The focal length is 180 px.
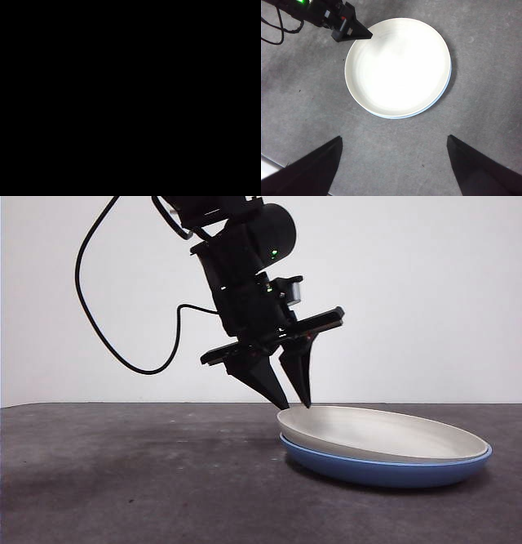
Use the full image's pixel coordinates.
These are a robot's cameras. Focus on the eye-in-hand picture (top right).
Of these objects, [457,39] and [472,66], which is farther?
[457,39]

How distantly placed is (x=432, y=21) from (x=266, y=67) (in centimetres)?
42.6

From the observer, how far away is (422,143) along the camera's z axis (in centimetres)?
32.3

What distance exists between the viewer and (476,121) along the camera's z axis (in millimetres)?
315

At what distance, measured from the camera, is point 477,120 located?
0.315 m

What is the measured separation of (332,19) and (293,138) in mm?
252

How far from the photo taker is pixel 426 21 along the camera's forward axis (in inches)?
16.10

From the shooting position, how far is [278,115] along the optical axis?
0.414 m

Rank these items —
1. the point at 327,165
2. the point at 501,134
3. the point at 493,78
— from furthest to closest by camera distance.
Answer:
the point at 493,78, the point at 501,134, the point at 327,165

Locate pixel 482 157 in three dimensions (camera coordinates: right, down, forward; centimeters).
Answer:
(4.3, 2.9, 9.0)

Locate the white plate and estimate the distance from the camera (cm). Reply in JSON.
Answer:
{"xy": [397, 65], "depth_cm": 37.8}

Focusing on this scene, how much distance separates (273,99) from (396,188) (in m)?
0.344

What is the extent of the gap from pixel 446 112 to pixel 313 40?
1.204 feet

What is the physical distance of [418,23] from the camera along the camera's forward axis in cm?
37.3

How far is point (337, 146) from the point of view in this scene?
0.113 metres

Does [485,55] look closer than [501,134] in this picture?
No

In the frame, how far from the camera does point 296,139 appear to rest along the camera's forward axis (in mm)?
383

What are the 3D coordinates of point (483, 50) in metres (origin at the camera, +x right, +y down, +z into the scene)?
(0.171, -0.090, 0.356)
